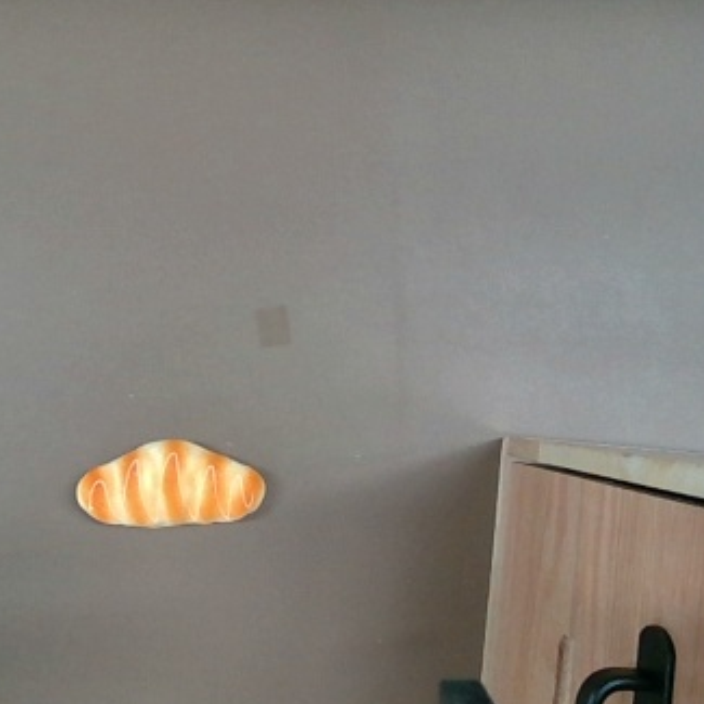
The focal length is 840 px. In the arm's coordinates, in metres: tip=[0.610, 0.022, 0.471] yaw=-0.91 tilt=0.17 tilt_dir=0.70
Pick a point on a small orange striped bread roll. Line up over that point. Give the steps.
Small orange striped bread roll: pixel (167, 486)
Where the gripper would land: (234, 463)
Error right in the image ≈ -0.047 m
Error up in the image ≈ -0.014 m
Image right, in the arm's axes = (cos(yaw), sin(yaw)) = (cos(-0.91), sin(-0.91)) = (0.614, -0.790)
Image up, in the arm's axes = (-sin(yaw), cos(yaw)) = (0.790, 0.614)
Move = error right · image right + error up · image up = -0.047 · (0.614, -0.790) + (-0.014) · (0.790, 0.614) = (-0.040, 0.029) m
Target = tip + move = (0.610, 0.022) + (-0.040, 0.029) = (0.570, 0.051) m
Distance to move = √((-0.040)² + 0.029²) = 0.049 m
Lined up before moving (within 0.02 m)? 0.049 ≥ 0.02, so no
